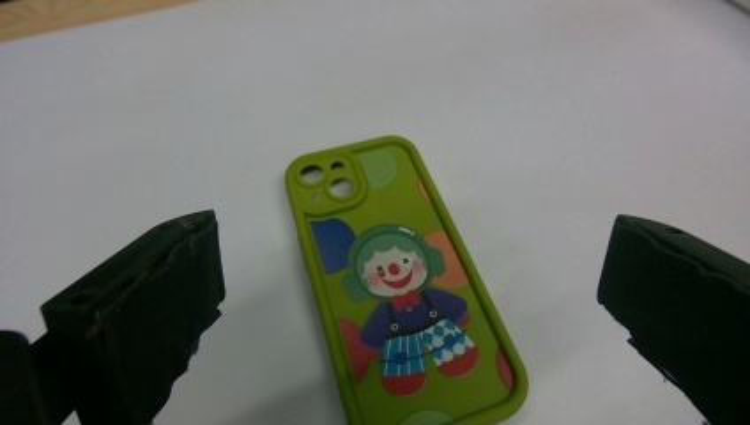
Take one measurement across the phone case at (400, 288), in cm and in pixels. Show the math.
Real size ≈ 7.5 cm
Opposite edges: (319, 310), (475, 269)
Size in pixels = √((475 - 319)² + (310 - 269)²) = 161 px
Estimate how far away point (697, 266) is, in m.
0.07
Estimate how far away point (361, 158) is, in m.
0.21
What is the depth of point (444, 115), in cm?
24.8
